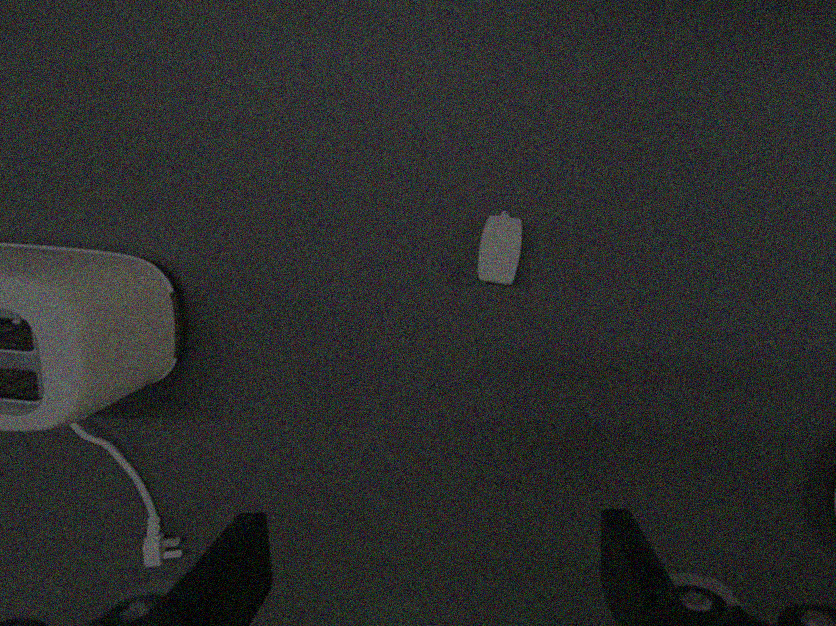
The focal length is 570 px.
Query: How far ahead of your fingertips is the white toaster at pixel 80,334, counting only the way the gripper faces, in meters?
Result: 0.286 m forward.
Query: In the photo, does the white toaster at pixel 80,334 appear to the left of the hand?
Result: Yes
